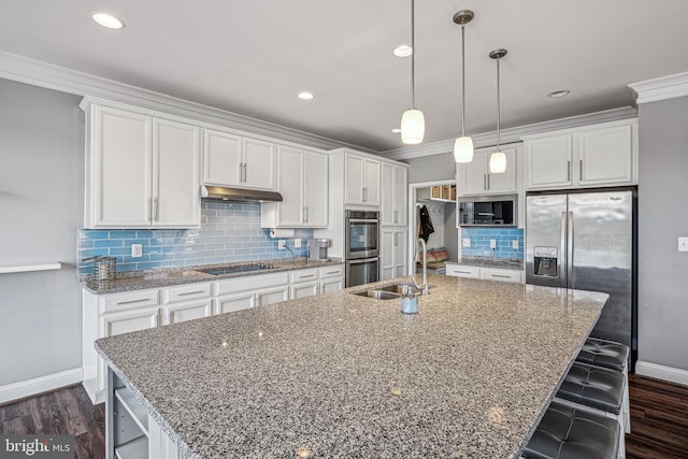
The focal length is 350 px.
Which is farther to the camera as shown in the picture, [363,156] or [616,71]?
[363,156]

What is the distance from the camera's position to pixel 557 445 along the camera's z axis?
1.19m

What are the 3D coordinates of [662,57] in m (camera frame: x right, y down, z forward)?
(2.30, -1.24, 2.53)

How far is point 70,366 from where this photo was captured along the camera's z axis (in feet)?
9.40

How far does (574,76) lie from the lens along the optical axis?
2844mm

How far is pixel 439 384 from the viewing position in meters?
1.02

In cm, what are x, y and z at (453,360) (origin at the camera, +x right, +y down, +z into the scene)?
(37, 45, 119)

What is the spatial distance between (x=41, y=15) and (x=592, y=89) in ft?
13.5

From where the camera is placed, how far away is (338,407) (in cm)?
89

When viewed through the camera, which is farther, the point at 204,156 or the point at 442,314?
the point at 204,156

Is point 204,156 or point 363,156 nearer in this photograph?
point 204,156

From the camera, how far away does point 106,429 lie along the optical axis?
4.69 ft

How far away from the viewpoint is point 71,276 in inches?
113

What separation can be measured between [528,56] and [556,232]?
69.8 inches

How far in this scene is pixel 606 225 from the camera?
10.5ft

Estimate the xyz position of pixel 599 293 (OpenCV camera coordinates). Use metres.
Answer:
(1.71, 0.43, 2.34)

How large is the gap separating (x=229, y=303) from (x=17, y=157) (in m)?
1.93

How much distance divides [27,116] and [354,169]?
10.2 feet

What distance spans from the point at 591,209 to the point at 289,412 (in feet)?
11.5

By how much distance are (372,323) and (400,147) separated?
4159mm

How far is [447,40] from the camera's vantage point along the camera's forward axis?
2.30m

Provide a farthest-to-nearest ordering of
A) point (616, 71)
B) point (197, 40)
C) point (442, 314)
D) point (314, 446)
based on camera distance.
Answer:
point (616, 71), point (197, 40), point (442, 314), point (314, 446)

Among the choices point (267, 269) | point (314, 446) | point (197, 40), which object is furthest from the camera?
point (267, 269)
